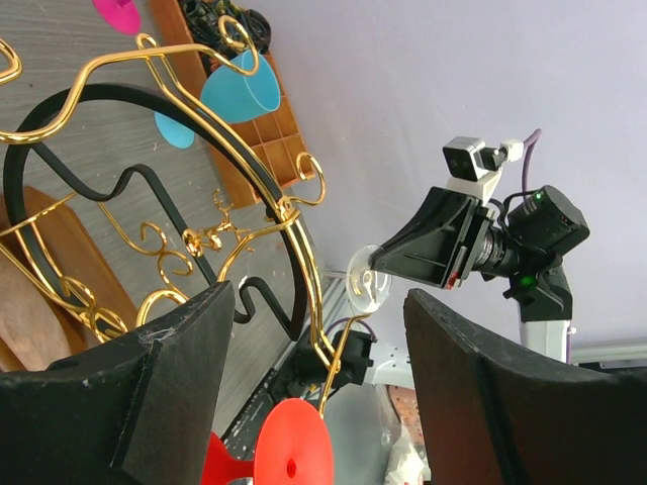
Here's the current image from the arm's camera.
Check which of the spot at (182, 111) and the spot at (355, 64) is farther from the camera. The spot at (355, 64)
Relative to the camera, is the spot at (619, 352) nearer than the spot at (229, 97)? No
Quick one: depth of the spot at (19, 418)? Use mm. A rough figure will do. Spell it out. Forty-seven millimetres
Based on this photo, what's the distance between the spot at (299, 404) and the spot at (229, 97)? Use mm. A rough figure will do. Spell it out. Four hundred four millimetres
